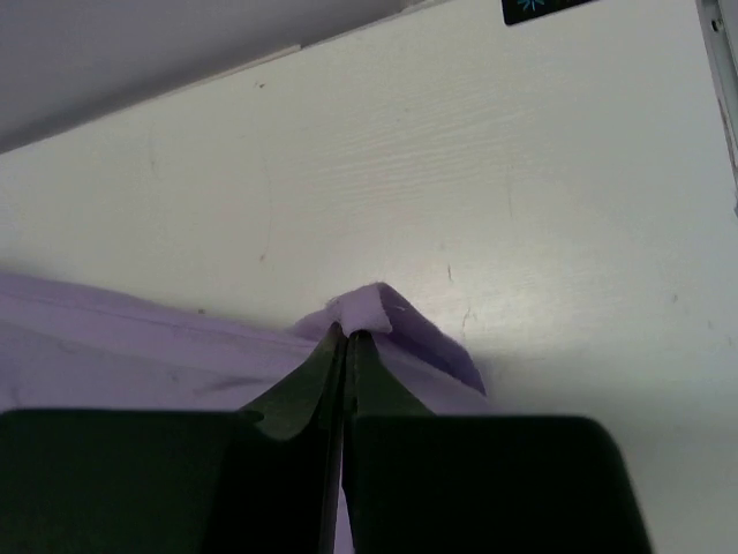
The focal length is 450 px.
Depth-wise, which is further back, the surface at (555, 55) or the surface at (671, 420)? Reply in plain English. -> Probably the surface at (555, 55).
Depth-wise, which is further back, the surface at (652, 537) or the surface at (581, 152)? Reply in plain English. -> Probably the surface at (581, 152).
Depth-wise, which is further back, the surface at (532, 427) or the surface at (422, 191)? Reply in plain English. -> Probably the surface at (422, 191).
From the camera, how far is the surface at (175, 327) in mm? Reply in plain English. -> It's 378 millimeters away.
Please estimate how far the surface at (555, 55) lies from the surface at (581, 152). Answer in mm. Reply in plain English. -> approx 73 millimeters
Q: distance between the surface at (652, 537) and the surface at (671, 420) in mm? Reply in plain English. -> I get 65 millimeters.
